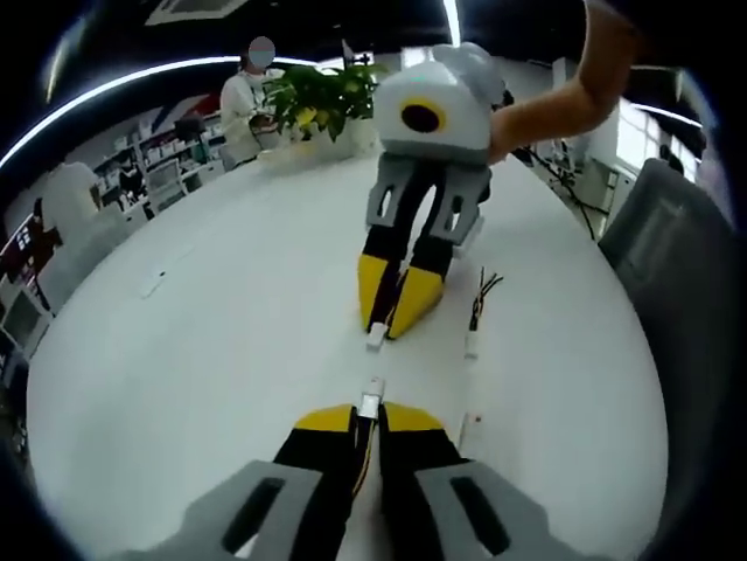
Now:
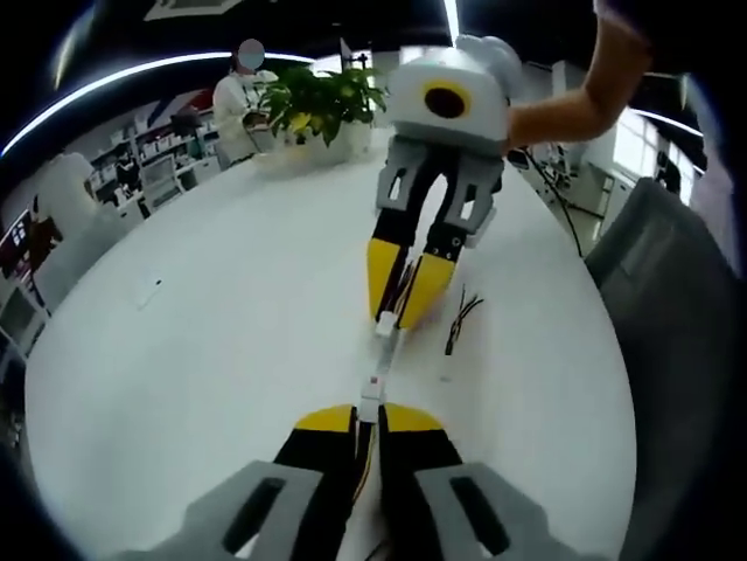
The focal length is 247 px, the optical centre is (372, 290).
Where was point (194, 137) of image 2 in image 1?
[198, 142]
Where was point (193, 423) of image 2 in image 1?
[190, 414]
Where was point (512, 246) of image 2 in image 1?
[526, 229]
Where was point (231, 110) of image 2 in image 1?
[238, 112]
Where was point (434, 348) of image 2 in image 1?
[456, 327]
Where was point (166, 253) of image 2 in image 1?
[170, 247]
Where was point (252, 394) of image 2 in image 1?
[256, 380]
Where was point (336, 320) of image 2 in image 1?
[349, 301]
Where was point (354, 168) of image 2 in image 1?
[361, 163]
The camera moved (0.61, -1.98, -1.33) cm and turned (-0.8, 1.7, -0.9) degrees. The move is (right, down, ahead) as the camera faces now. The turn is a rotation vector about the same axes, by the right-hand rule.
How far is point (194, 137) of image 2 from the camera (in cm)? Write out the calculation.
Match in image 1: (198, 142)
Lens distortion: too large to triangulate
Depth ~ 296.8 cm
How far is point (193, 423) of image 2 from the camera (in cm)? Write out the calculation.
Match in image 1: (190, 414)
Lens distortion: too large to triangulate
Depth ~ 13.0 cm
